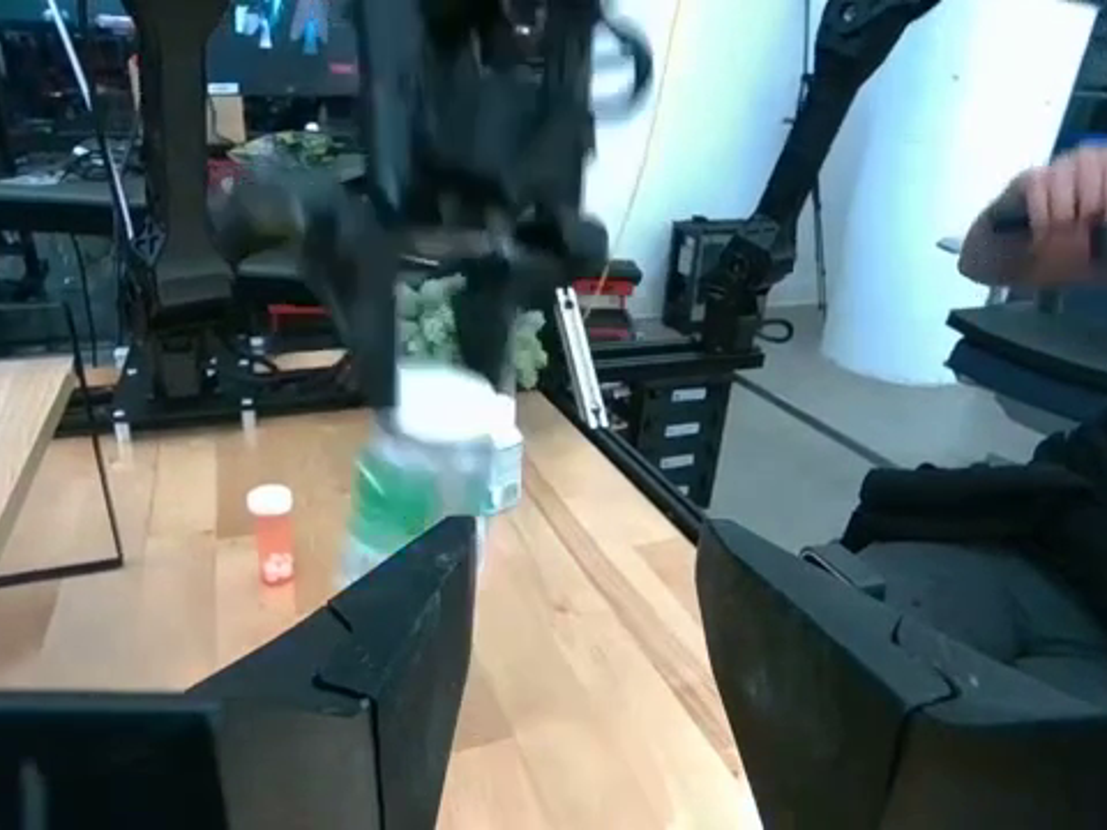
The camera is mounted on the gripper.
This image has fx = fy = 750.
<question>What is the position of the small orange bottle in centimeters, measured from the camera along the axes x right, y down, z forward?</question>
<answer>-16.0, 4.8, 47.0</answer>
